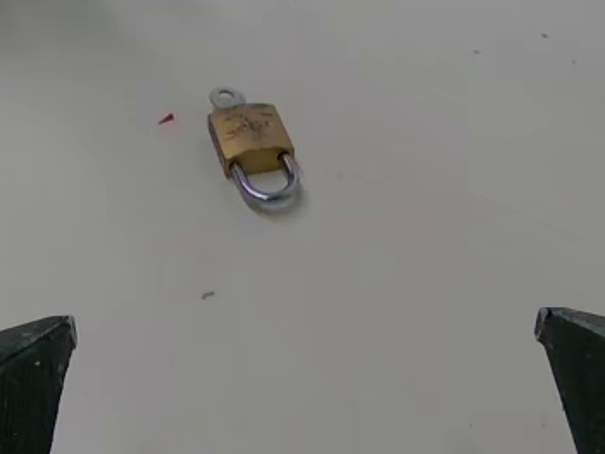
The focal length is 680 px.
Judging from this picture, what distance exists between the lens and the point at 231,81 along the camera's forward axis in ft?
0.81

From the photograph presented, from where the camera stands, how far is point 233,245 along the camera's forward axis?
0.20 metres

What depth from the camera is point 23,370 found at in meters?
0.08

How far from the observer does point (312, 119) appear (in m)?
0.24

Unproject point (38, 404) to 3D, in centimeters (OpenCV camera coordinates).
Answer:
(-3.4, 2.3, 8.3)

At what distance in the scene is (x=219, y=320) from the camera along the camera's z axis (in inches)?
7.22

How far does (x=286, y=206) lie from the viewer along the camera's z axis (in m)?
0.21

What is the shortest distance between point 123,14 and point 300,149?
3.82 inches

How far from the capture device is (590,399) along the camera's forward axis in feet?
0.30

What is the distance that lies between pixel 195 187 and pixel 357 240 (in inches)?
2.09

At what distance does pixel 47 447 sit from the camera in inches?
3.41

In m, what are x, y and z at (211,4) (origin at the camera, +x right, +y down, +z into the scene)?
(-0.037, -0.088, 0.274)

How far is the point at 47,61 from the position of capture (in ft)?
0.80

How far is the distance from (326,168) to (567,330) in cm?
13.5

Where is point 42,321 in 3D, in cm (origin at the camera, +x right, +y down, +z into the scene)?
(-3.7, 1.4, 9.3)

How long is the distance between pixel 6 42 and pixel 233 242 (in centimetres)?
12.6
